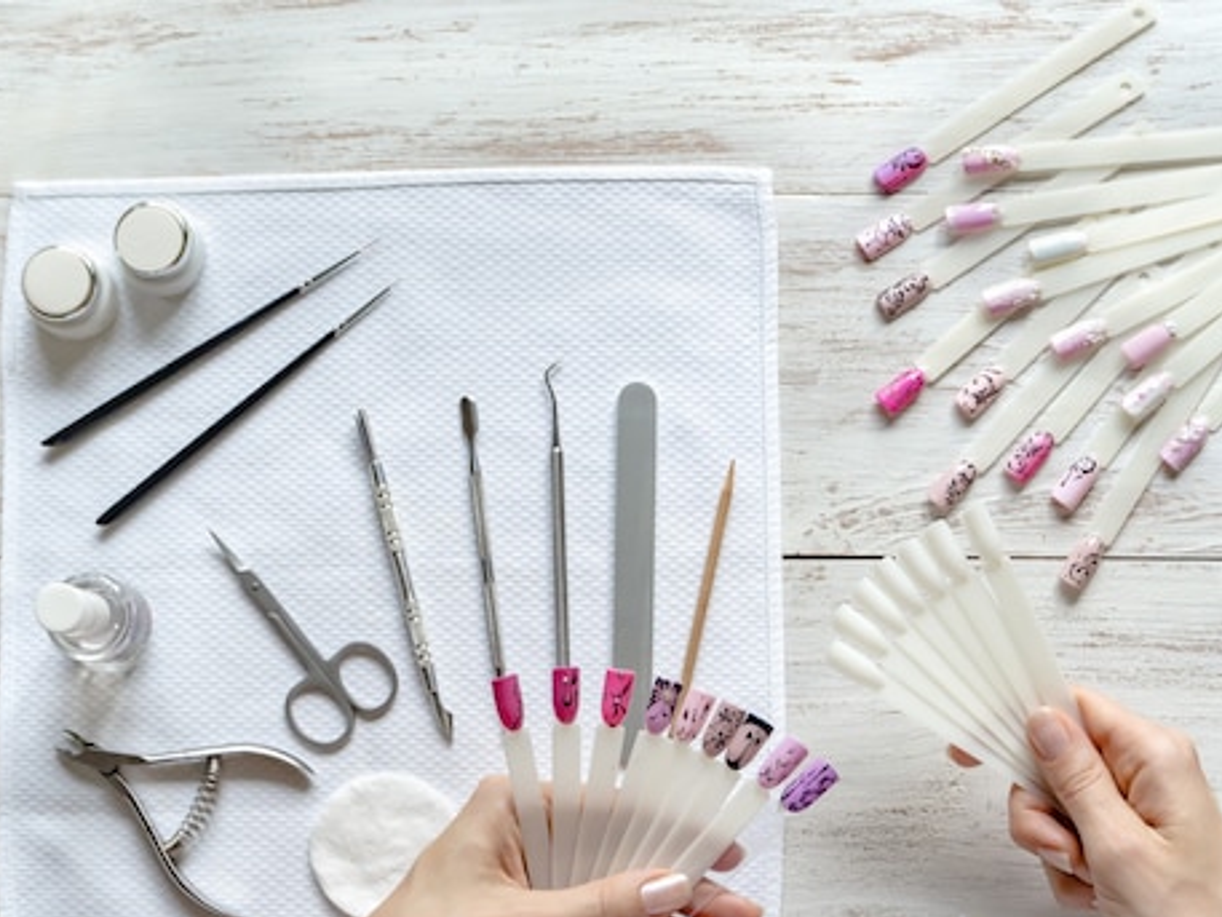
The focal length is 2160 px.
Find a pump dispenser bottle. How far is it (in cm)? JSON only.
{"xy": [94, 621], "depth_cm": 79.7}
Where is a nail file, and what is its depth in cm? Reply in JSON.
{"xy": [635, 541], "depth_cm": 82.2}
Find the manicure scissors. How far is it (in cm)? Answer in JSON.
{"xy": [316, 664], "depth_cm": 81.9}
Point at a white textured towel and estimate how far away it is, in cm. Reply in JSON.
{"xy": [319, 511], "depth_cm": 83.3}
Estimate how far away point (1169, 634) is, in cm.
82.7
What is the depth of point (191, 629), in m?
0.829
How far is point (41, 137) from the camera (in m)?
0.853
